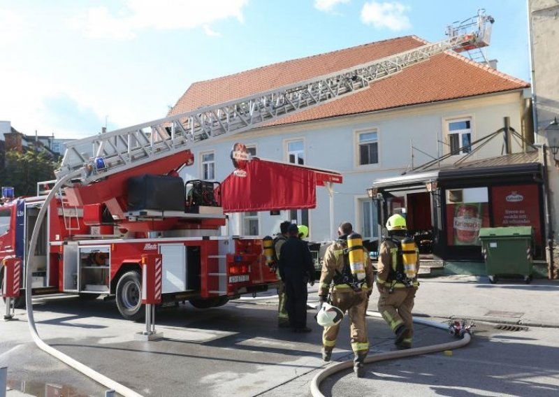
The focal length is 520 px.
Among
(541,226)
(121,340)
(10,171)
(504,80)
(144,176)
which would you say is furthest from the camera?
(10,171)

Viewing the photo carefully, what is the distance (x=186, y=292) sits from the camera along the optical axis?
8.51 meters

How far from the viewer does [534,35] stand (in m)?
14.8

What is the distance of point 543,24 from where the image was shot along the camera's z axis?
14656mm

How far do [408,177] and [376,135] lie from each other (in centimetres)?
539

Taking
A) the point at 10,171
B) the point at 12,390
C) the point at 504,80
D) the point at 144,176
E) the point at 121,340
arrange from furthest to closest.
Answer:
the point at 10,171 → the point at 504,80 → the point at 144,176 → the point at 121,340 → the point at 12,390

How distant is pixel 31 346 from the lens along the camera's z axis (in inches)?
288

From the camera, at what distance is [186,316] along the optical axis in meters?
9.88

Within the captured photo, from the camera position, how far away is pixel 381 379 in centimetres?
537

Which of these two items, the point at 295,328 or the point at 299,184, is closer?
the point at 295,328

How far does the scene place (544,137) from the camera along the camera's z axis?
1427cm

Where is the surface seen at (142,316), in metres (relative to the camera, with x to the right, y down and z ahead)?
(-2.36, 2.02, 8.99)

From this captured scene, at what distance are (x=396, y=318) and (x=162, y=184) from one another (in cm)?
479

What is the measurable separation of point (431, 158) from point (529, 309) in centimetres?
1078

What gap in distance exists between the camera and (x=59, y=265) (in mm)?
10406

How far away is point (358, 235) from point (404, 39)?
832 inches

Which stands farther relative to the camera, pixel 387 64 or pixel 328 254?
pixel 387 64

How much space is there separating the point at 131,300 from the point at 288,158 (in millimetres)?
14971

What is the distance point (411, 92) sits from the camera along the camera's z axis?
20.9 meters

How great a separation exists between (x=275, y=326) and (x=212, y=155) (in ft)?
59.7

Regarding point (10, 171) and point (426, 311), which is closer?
point (426, 311)

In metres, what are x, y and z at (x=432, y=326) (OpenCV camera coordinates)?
(2.40, 2.00, 8.19)

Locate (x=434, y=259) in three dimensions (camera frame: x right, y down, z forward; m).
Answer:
(4.53, 1.79, 15.31)
